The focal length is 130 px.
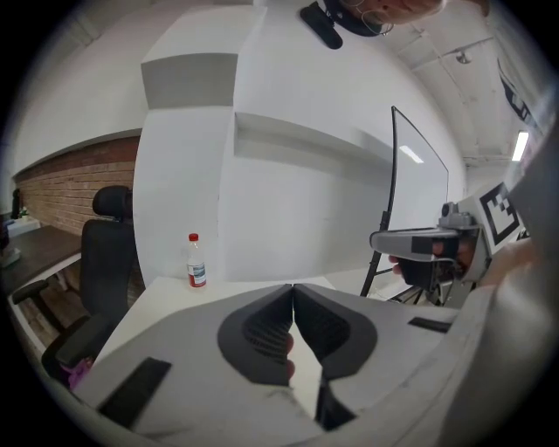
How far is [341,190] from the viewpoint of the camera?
808mm

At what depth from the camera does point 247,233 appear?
0.690 m

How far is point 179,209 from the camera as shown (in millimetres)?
415

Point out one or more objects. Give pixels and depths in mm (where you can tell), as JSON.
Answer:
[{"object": "black office chair", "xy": [109, 253]}, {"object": "red cap", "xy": [194, 237], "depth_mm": 381}]

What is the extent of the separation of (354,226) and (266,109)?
0.883m

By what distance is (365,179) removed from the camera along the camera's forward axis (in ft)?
2.787

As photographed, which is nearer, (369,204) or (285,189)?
(285,189)

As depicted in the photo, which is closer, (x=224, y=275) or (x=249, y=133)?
(x=249, y=133)

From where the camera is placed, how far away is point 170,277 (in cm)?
43.3

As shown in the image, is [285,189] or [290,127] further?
[285,189]

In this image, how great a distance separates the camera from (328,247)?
850mm

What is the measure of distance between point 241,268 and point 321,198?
2.064 feet

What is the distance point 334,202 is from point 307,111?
54.0 centimetres

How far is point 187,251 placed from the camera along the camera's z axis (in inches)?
17.42

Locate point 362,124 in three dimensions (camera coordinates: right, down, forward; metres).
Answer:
(0.456, -0.559, 0.592)

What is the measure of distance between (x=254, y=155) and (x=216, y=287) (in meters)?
0.640

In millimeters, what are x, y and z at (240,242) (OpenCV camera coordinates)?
(-234, 116, 687)

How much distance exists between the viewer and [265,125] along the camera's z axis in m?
0.539
